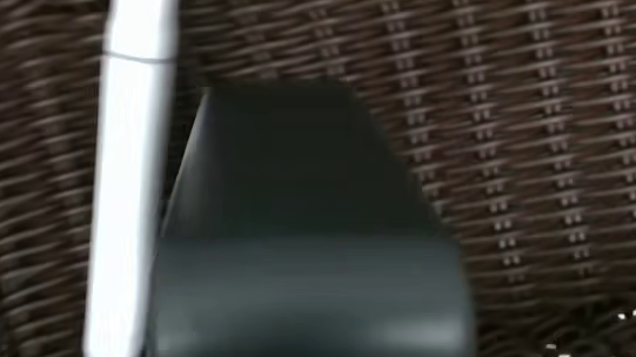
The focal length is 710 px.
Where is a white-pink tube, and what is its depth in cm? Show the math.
Pixel: (131, 196)
Opposite edges: (94, 180), (161, 185)
Apparent span = sqrt((161 - 94)^2 + (185 - 180)^2) = 67 px
True span ≈ 1.9 cm
Distance = focal length * true span / apparent span = 710 * 1.9 / 67 = 20.1 cm
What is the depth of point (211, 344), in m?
0.074
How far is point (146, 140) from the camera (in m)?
0.200
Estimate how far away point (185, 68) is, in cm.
22.5
